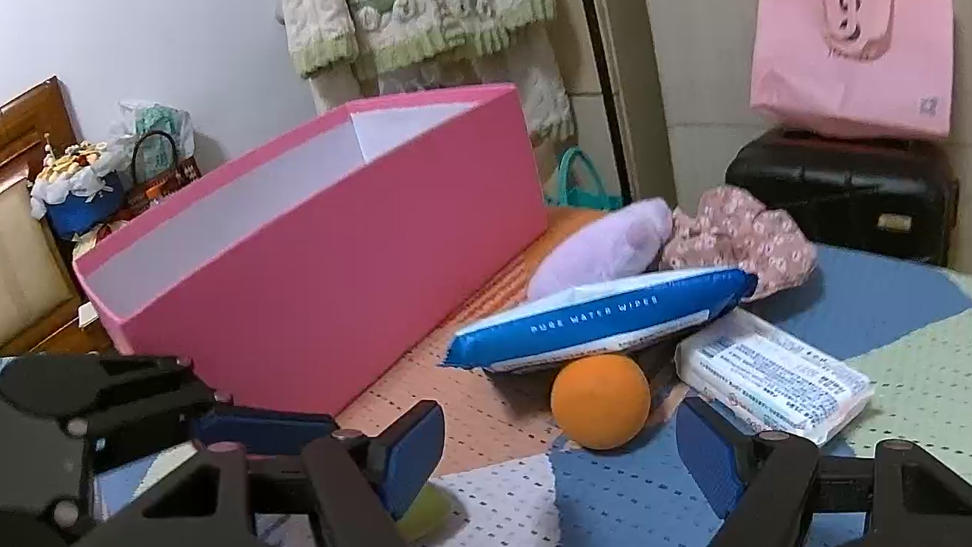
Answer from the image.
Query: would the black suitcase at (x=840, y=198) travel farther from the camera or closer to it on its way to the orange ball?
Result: closer
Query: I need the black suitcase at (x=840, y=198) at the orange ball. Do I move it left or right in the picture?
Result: left
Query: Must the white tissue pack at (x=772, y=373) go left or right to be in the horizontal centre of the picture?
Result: left
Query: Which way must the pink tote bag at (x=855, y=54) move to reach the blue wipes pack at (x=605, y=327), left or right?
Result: left
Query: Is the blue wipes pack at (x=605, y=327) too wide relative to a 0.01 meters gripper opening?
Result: yes
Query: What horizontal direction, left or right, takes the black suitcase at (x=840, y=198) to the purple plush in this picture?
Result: left
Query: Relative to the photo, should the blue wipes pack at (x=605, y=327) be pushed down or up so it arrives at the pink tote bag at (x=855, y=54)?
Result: up
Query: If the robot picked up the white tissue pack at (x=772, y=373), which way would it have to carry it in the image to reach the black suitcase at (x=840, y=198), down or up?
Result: up
